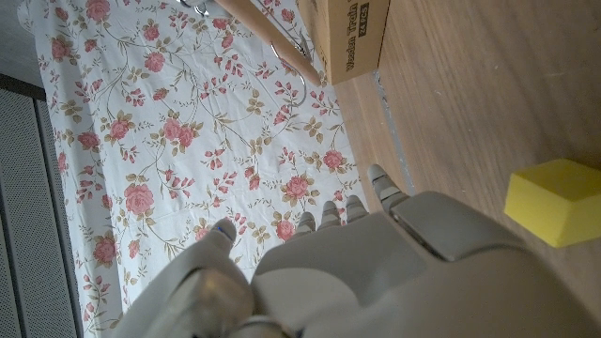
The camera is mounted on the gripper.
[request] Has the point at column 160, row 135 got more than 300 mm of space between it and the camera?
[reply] yep
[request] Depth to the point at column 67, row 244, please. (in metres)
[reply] 1.186 m
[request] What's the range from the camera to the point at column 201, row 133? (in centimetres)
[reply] 60.0 cm
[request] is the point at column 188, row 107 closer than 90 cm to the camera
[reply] yep
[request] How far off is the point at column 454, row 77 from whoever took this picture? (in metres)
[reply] 0.163 m
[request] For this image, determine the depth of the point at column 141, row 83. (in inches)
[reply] 24.9 in
